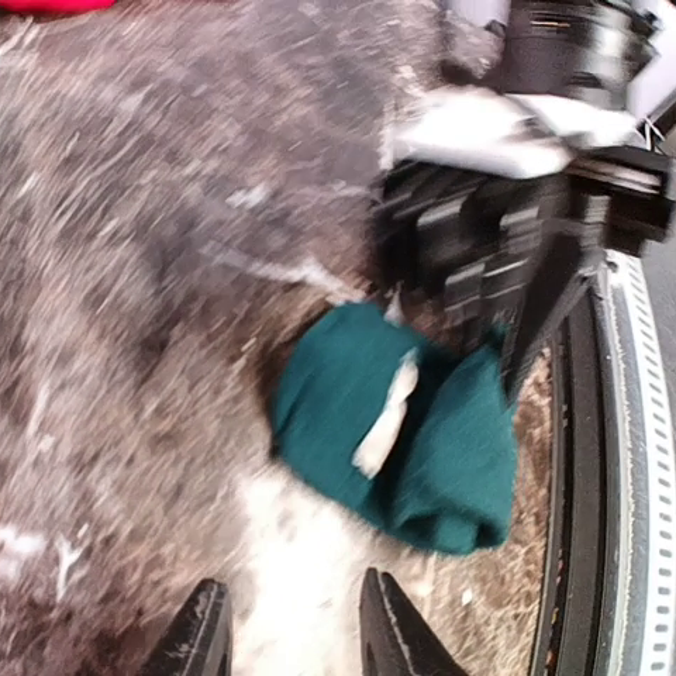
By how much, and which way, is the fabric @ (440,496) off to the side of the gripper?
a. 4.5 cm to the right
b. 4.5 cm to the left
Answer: a
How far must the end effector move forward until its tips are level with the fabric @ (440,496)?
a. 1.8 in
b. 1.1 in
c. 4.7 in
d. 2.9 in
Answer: a
